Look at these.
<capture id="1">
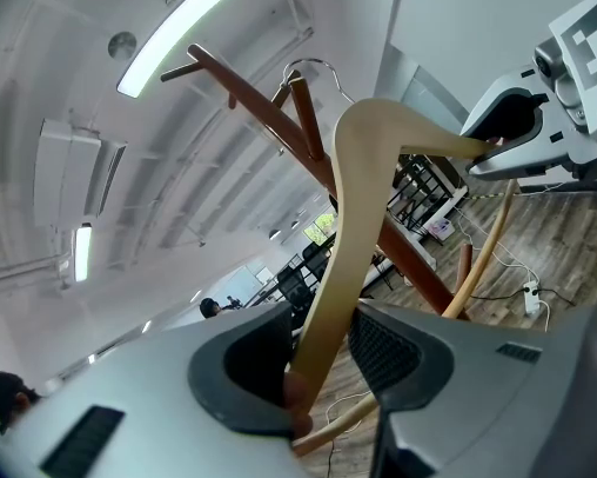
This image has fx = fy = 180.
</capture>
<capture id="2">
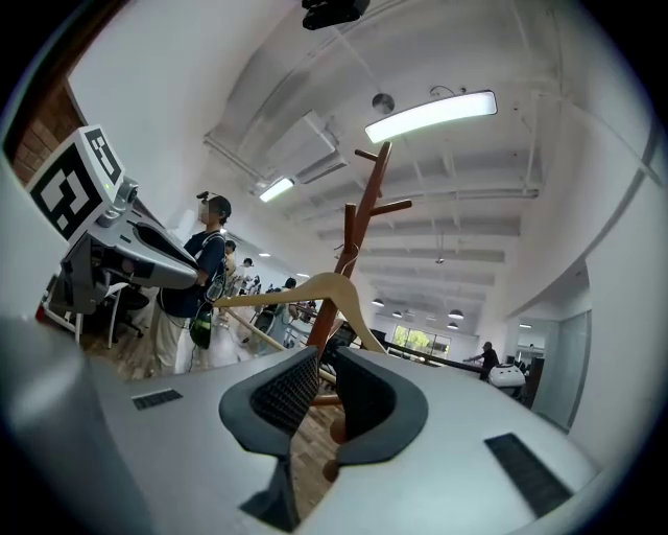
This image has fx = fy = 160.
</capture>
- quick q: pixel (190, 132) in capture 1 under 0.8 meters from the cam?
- No
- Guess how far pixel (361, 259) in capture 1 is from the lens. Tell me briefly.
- Roughly 0.10 meters.
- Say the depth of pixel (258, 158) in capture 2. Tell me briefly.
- Approximately 2.30 meters.
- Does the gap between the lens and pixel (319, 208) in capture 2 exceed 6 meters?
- No
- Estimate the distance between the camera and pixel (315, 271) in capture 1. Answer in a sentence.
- That's 2.77 meters.
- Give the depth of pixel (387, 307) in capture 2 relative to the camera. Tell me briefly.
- Somewhere near 4.94 meters.
